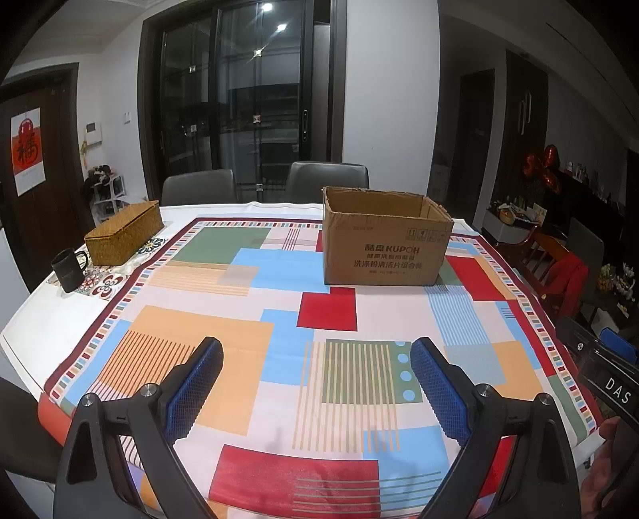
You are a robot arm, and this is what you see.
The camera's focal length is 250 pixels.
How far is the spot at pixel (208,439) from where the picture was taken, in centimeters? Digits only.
22
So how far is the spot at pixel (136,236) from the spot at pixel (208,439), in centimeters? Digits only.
60
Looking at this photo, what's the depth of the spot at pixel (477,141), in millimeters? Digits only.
2252
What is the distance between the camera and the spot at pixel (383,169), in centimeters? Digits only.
142
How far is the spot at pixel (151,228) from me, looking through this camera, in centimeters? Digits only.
64
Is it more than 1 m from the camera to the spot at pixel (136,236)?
nope
